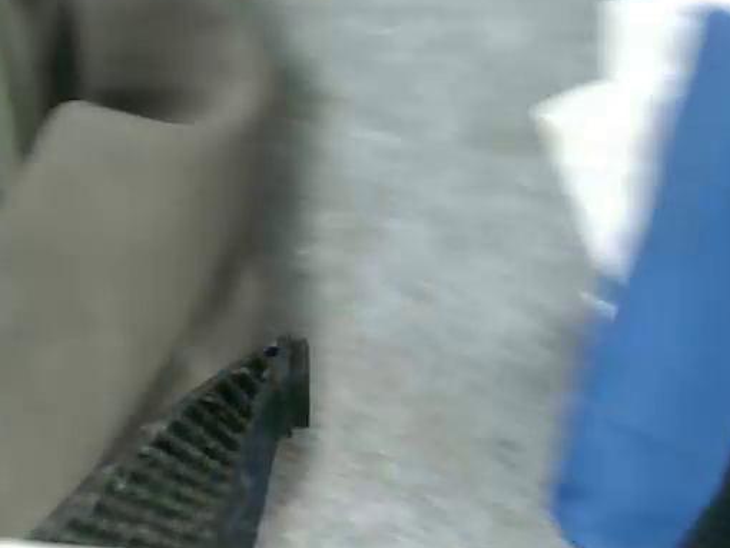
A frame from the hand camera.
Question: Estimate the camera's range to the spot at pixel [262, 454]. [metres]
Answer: Around 0.110 metres

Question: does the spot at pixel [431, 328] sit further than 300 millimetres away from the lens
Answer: No

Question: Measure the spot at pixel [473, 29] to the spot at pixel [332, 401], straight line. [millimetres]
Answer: Around 124 millimetres

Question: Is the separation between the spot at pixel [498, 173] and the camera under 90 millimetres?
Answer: No

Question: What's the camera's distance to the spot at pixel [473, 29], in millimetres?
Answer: Around 163 millimetres

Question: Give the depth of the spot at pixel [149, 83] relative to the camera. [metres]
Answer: Around 0.171 metres

